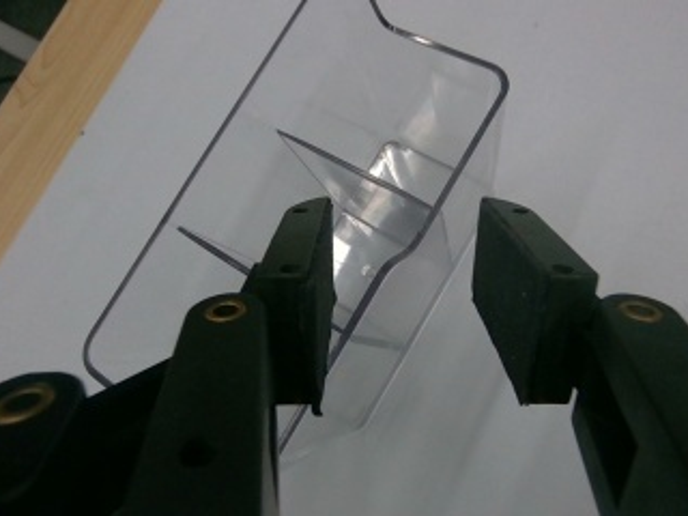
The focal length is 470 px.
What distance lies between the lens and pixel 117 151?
27.7 cm

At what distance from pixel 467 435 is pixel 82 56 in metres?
0.339

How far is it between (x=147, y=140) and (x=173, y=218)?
16.3 cm

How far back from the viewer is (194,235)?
0.476 feet

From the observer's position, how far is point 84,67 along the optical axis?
1.060ft

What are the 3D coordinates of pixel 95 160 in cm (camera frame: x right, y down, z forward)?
(-14.5, -5.7, 28.0)

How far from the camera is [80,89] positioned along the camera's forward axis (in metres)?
0.320

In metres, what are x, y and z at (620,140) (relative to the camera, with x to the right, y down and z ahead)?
(0.123, -0.052, 0.199)

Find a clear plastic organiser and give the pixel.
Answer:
(347, 162)

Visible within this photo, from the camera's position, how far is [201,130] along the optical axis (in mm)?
264

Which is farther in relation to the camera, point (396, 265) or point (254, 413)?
point (396, 265)

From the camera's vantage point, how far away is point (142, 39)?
0.290 m

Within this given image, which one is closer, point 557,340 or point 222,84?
point 557,340

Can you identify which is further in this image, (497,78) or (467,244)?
(467,244)

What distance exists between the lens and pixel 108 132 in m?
0.282

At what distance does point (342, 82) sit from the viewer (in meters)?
0.169

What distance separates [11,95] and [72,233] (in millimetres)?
143

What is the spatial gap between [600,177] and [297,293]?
0.567 ft
